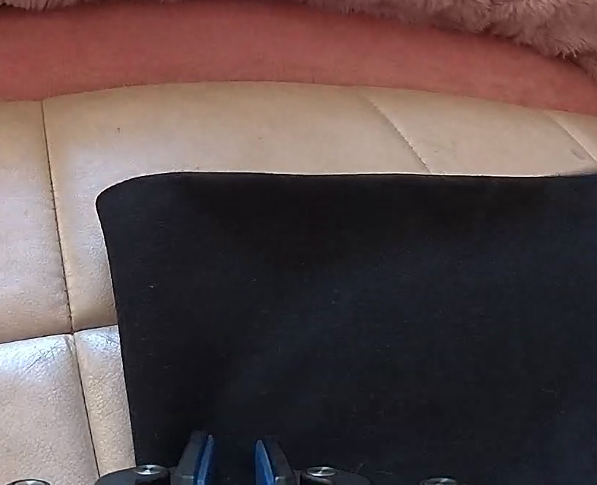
From the viewpoint of this photo, the point at <159, 52> is thirty-three centimetres away.
The point at <45, 332> is at a depth of nineteen centimetres.
distance from the point at <247, 303> to the point at <159, 52> is roughly twenty-one centimetres
Along the camera's viewing axis, the point at <247, 303> is twenty centimetres out.
Between the point at <9, 319> and the point at <101, 461>, the one more in the foreground is the point at <101, 461>.
Compared with the point at <534, 484>, the point at <179, 213> is farther from the lens by four centimetres.
